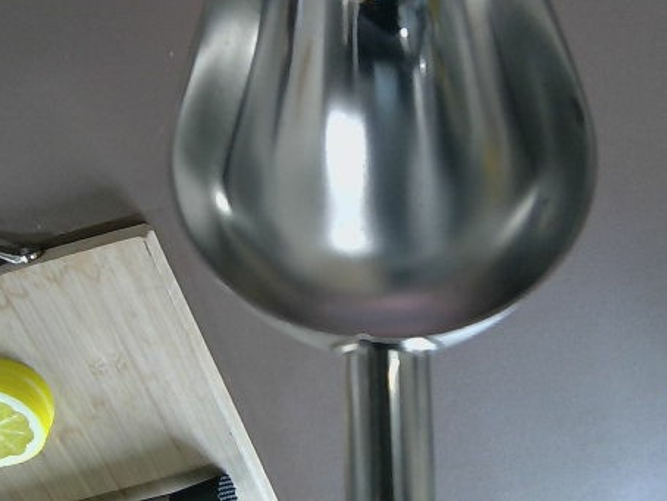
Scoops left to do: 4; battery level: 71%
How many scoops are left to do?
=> 4 scoops
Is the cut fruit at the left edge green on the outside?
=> No, its outside is yellow.
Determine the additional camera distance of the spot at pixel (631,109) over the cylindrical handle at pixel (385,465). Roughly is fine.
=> Close to 0.23 meters.
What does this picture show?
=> A shiny metal scoop is held close to the camera over a plain grey-brown surface, with a wooden board and a cut lemon off to the left.
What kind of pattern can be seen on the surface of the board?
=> The board has a pale wood grain with fine streaks running through it.
